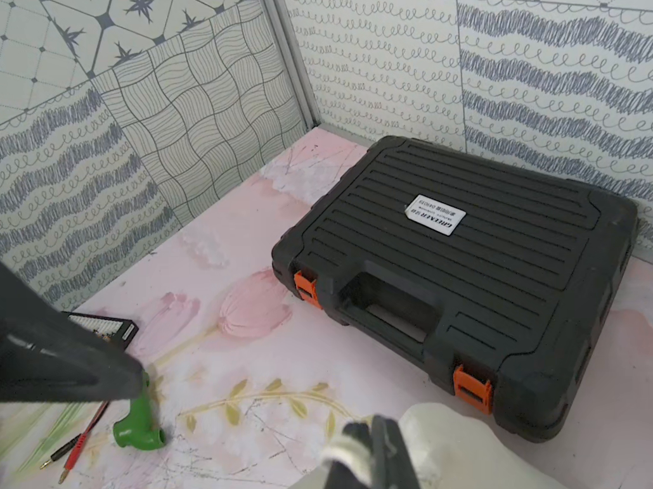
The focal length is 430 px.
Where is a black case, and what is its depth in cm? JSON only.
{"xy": [487, 302], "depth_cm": 42.9}
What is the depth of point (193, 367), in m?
0.55
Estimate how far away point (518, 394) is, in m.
0.36
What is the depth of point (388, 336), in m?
0.46
